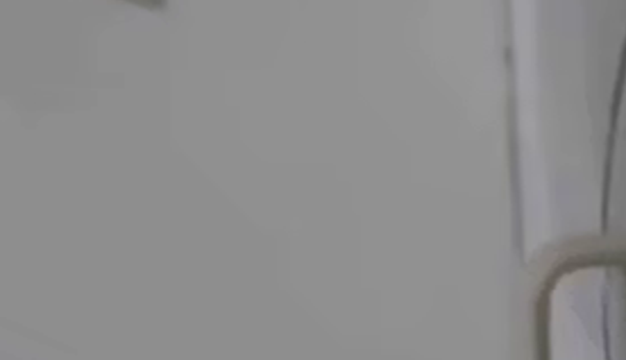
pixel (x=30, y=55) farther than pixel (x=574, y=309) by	0.19 metres
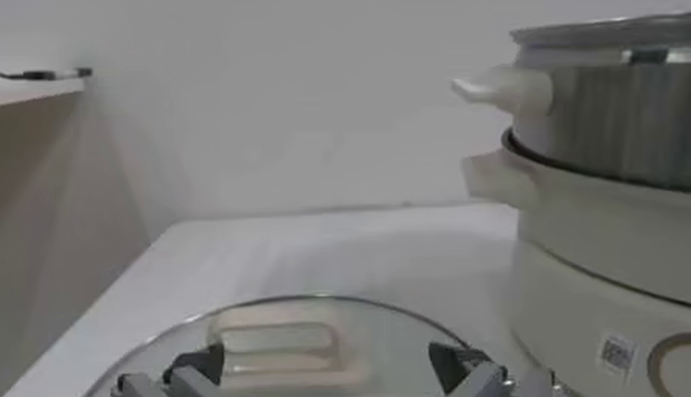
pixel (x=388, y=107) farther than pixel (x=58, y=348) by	0.26 metres
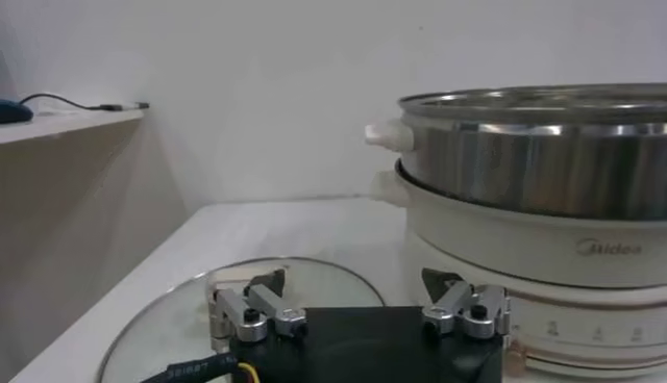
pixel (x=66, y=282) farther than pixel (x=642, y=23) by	0.21 metres
